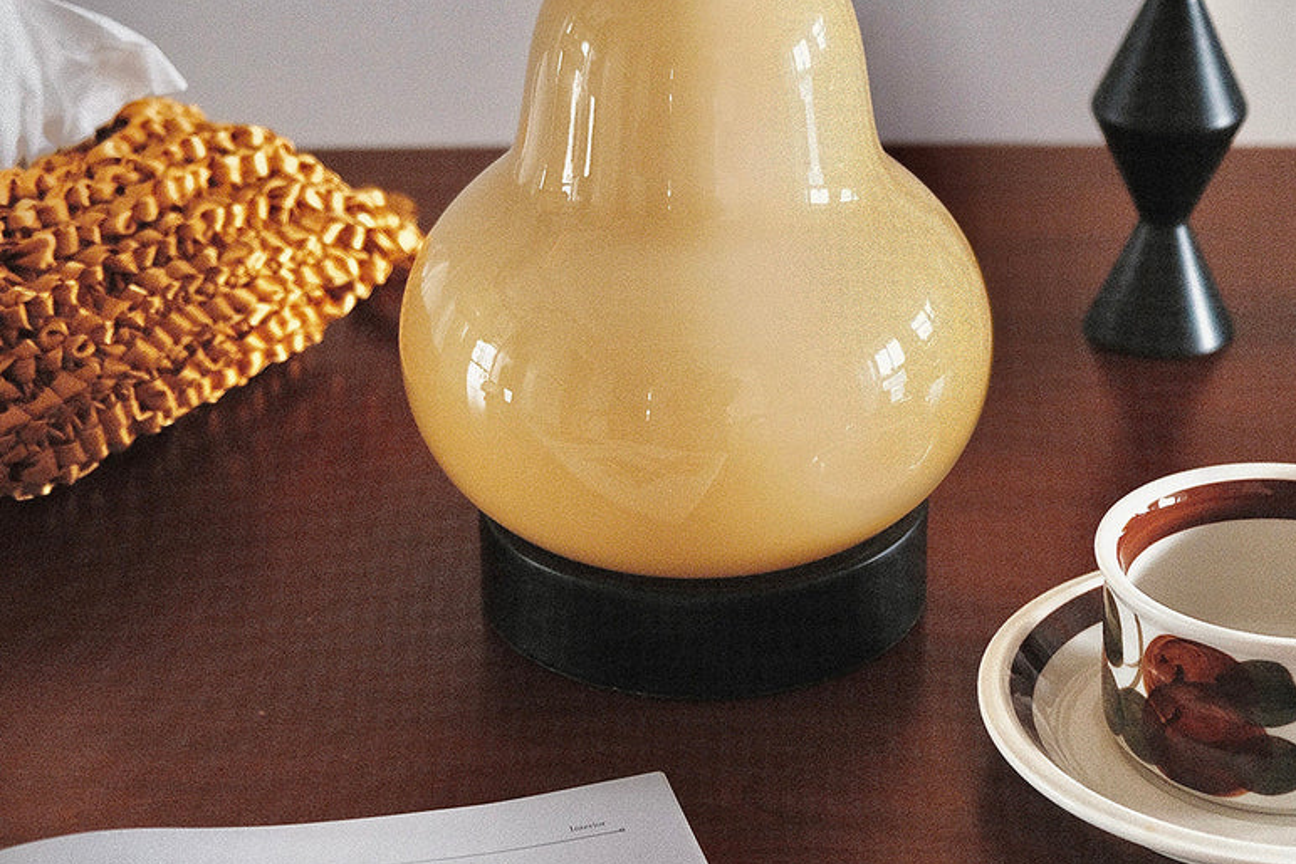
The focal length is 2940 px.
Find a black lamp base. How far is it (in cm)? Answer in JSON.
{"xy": [707, 614], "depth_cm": 86.2}
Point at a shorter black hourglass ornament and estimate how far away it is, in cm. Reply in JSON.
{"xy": [1170, 103], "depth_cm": 107.7}
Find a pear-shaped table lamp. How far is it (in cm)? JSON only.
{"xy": [699, 317], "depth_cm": 82.7}
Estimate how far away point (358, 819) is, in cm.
81.9
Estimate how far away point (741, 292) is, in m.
0.832
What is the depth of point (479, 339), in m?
0.846
